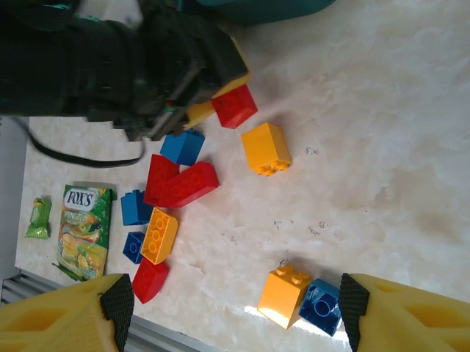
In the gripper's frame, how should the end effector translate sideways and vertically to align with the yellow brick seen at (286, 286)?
4.4cm to the right, 11.7cm down
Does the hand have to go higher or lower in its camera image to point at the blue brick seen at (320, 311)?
Down
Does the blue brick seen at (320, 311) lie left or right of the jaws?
Right
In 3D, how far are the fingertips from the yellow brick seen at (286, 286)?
Approximately 16.8cm
